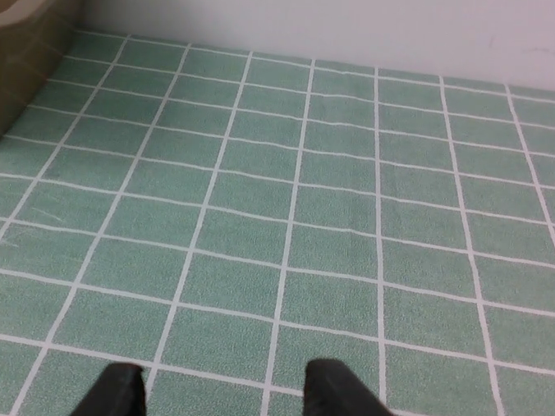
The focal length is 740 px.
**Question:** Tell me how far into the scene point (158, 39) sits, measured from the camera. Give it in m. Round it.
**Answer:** 0.59 metres

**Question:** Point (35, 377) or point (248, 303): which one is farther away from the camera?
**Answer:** Point (248, 303)

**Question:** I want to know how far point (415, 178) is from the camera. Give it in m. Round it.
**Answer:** 0.46 metres

